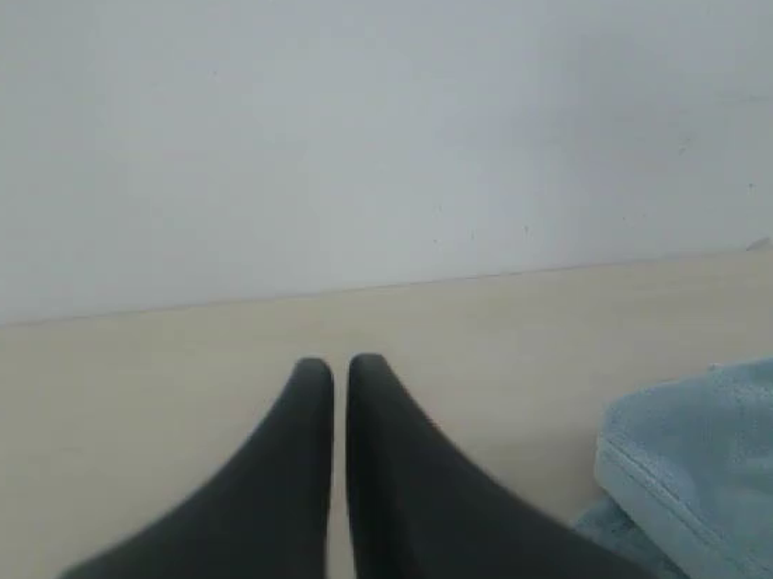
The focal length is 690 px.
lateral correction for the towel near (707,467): 20.5 cm right
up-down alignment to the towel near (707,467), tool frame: 17.8 cm down
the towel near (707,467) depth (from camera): 39.1 cm
